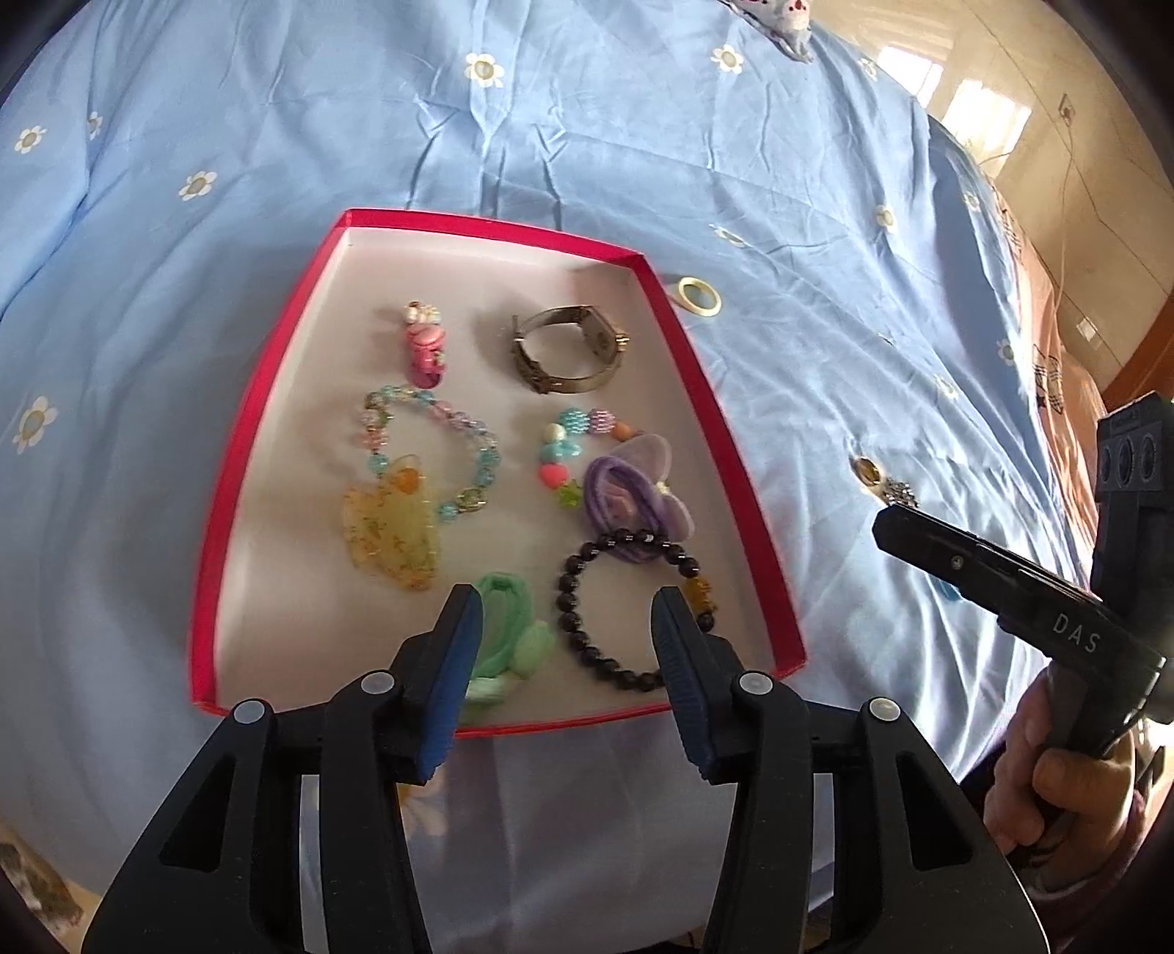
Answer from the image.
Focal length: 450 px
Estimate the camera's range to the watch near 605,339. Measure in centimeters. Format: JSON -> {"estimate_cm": 23.6}
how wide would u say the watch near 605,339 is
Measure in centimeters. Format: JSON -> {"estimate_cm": 6.0}
